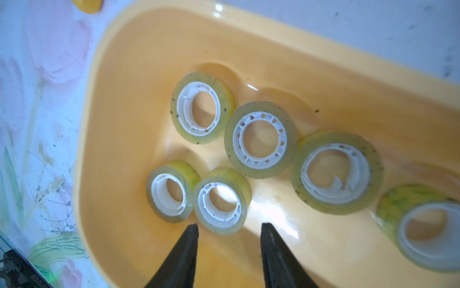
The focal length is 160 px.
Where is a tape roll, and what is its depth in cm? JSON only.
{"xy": [197, 82], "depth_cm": 11.5}
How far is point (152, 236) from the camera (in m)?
0.136
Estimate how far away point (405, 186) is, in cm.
9.9
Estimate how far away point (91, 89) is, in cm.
8.6
